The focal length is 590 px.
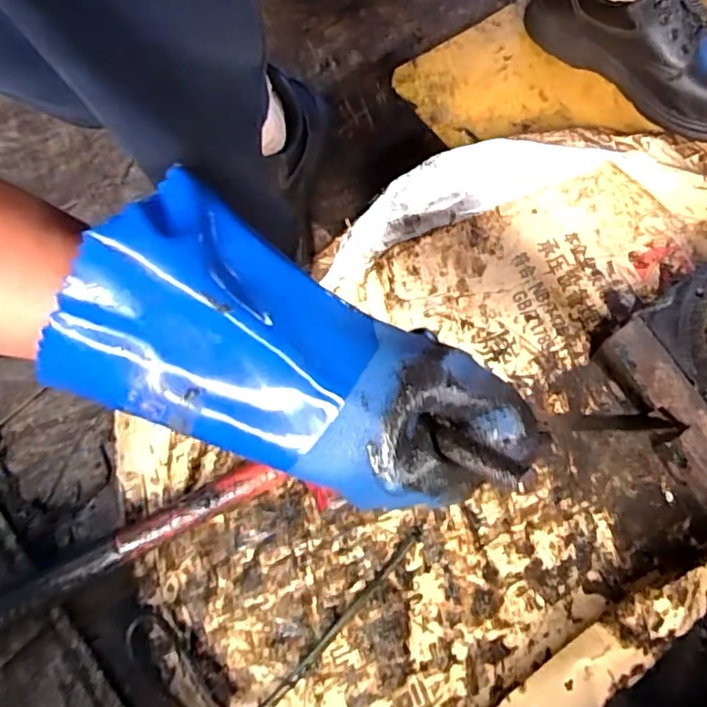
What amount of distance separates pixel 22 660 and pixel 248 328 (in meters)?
0.41

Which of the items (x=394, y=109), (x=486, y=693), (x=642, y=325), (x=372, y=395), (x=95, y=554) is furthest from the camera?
(x=394, y=109)

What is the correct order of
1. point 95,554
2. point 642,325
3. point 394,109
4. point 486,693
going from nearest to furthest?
1. point 642,325
2. point 486,693
3. point 95,554
4. point 394,109

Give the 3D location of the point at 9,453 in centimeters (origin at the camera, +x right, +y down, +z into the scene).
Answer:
(-27.8, 7.7, 58.1)

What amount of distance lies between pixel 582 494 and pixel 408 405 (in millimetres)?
270

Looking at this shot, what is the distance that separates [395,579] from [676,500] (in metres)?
0.23

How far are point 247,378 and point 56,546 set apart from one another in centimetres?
36.4

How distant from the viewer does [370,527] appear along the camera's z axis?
0.50 m

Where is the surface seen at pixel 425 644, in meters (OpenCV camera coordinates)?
(0.060, 0.212, 0.465)

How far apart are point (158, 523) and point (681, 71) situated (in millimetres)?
589

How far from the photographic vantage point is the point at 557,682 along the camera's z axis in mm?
407

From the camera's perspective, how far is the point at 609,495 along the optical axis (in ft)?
1.49

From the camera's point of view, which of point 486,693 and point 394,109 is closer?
point 486,693

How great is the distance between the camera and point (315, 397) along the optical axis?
263mm

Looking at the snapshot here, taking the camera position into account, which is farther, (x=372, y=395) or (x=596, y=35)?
(x=596, y=35)

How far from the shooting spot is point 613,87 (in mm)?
541

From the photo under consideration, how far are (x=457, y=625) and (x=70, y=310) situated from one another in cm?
35.4

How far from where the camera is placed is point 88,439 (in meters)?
0.57

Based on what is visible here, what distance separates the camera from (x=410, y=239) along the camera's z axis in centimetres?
52.8

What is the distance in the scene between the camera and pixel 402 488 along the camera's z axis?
0.26 metres

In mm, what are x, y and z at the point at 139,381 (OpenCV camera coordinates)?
(-83, 9, 269)

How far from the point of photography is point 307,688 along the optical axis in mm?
474

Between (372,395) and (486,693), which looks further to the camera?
(486,693)
